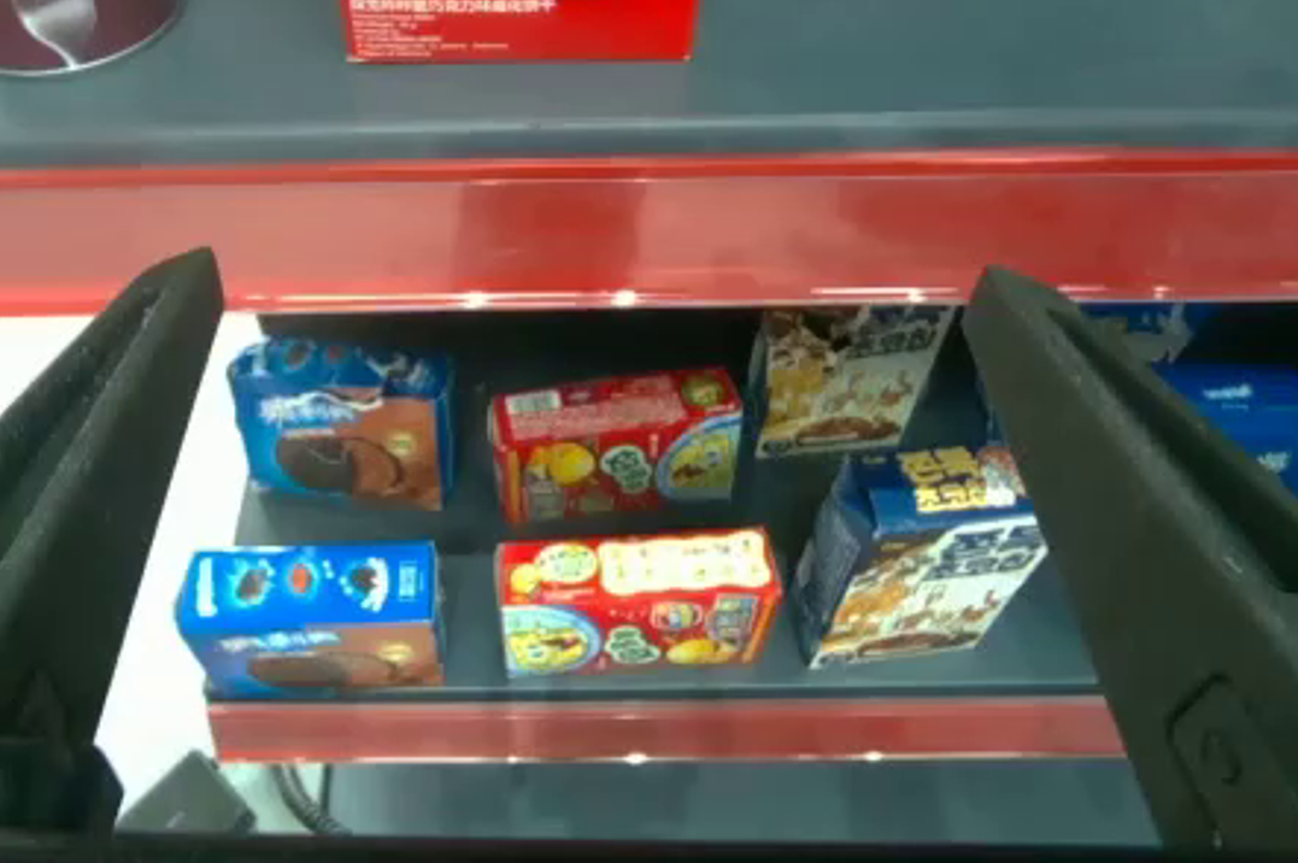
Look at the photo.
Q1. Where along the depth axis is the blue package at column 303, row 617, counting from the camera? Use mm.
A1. Approximately 499 mm.

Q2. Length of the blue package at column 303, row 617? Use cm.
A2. Approximately 13.5 cm.

